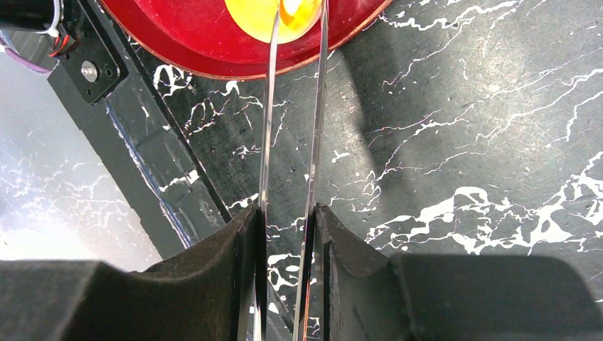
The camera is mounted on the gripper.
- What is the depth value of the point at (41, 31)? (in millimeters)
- 288mm.
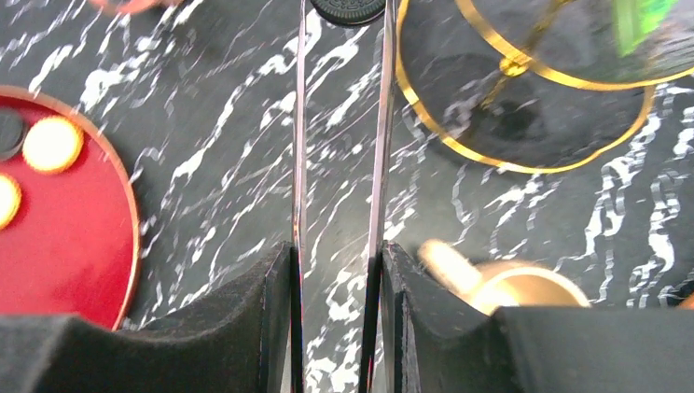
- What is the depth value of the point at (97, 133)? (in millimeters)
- 356mm.
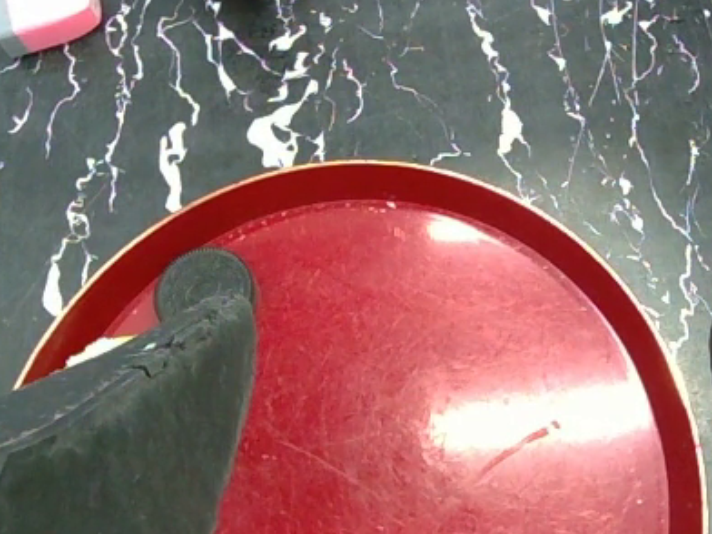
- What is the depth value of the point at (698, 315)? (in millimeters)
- 368mm.
